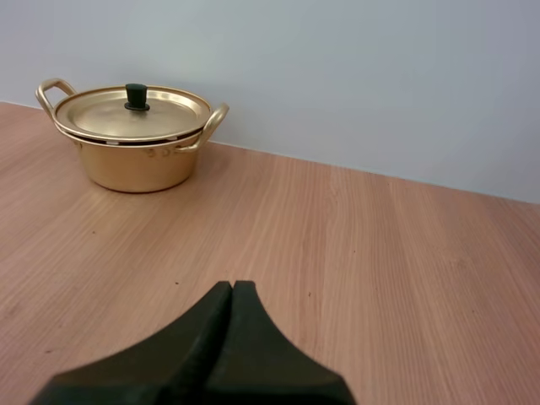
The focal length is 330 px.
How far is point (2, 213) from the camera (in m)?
0.32
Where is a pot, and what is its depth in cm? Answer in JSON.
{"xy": [135, 148], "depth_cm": 31.4}
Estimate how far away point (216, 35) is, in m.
0.41
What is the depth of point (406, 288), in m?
0.30
